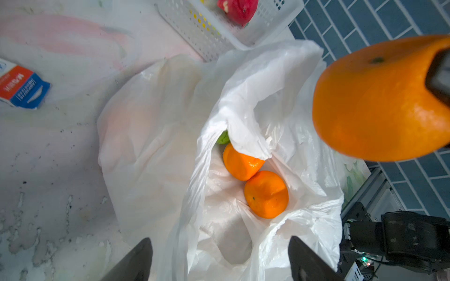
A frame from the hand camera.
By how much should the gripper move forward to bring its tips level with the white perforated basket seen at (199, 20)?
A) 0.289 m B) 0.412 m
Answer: A
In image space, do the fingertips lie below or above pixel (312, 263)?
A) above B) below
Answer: A
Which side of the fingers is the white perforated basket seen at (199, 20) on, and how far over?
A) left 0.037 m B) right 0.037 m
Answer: A
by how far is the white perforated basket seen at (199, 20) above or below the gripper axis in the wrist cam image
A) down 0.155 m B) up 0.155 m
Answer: B
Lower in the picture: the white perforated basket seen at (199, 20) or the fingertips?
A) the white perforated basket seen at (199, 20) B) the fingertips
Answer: B
